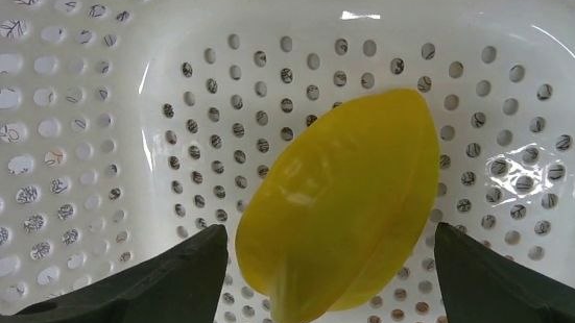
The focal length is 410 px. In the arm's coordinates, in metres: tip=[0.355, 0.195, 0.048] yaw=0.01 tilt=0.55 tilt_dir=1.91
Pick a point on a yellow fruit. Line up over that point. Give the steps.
Yellow fruit: at (332, 223)
Where the gripper would land: (330, 234)
Offset right in the image: about 0.005 m
Offset up in the image: about 0.013 m
Image right, in the arm's axes = (cos(yaw), sin(yaw)) = (cos(0.01), sin(0.01)) = (1.000, 0.010)
Image up, in the arm's axes = (-sin(yaw), cos(yaw)) = (-0.010, 1.000)
Move = offset right * image right + offset up * image up = 0.005 * (1.000, 0.010) + 0.013 * (-0.010, 1.000) = (0.005, 0.013) m
Target = tip + move = (0.355, 0.195) + (0.005, 0.013) = (0.360, 0.208) m
Length of the move = sqrt(0.005^2 + 0.013^2) = 0.014 m
Lined up before moving (within 0.02 m)? 0.014 < 0.02, so yes
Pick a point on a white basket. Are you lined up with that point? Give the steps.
White basket: at (163, 49)
Where the gripper would land: (330, 234)
Offset right in the image: about -0.073 m
Offset up in the image: about 0.063 m
Image right, in the arm's axes = (cos(yaw), sin(yaw)) = (cos(0.01), sin(0.01)) = (1.000, 0.010)
Image up, in the arm's axes = (-sin(yaw), cos(yaw)) = (-0.010, 1.000)
Move = offset right * image right + offset up * image up = -0.073 * (1.000, 0.010) + 0.063 * (-0.010, 1.000) = (-0.074, 0.062) m
Target = tip + move = (0.355, 0.195) + (-0.074, 0.062) = (0.281, 0.257) m
Length of the move = sqrt((-0.074)^2 + 0.062^2) = 0.097 m
Lined up (within 0.02 m)? 0.097 >= 0.02, so no
